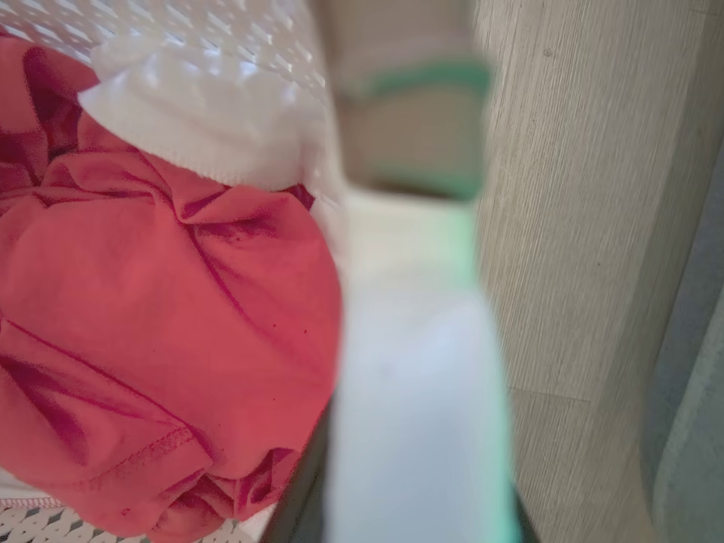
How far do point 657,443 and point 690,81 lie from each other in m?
0.279

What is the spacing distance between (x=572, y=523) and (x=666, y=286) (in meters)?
0.221

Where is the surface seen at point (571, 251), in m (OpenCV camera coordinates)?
(0.175, -0.017, 0.298)

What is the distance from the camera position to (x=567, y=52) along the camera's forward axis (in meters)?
0.283

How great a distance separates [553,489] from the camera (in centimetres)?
31.0

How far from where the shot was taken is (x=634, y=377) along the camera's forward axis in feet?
0.925

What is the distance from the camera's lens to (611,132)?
0.284 meters

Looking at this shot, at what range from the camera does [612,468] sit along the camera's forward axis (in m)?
0.295

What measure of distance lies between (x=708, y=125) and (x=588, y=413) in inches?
10.20

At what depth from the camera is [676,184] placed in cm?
28.5

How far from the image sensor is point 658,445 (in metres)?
0.193

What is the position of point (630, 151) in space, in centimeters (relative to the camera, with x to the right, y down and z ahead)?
(22.0, -9.8, 28.5)

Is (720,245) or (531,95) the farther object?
(531,95)

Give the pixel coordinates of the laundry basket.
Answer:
(257,32)

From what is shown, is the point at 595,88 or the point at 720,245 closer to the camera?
the point at 720,245

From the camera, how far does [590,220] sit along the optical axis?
0.295 metres

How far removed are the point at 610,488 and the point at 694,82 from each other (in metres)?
0.345

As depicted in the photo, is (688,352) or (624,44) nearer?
(688,352)
